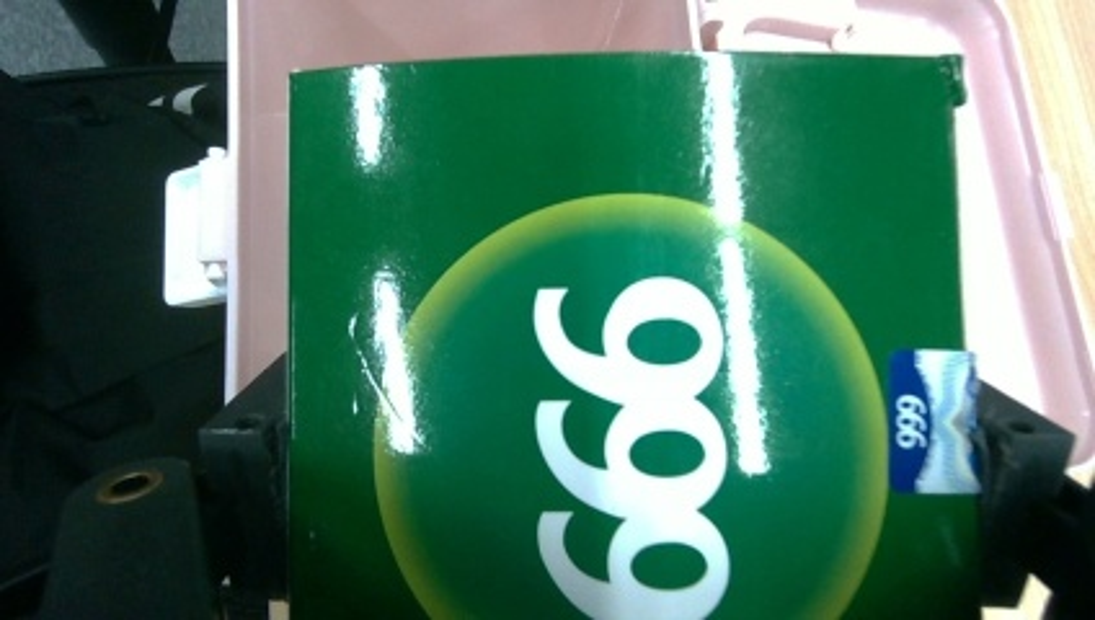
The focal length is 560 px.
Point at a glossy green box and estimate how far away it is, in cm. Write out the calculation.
Position in the image: (626, 241)
Edges: (290, 335), (961, 335)
Apparent size = 961 - 290 = 671 px
Physical size: about 7.9 cm
Depth = focal length * physical size / apparent size = 560 * 7.9 / 671 = 6.6 cm
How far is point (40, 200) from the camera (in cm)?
28.2
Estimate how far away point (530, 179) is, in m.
0.065
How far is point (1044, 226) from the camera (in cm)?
24.3
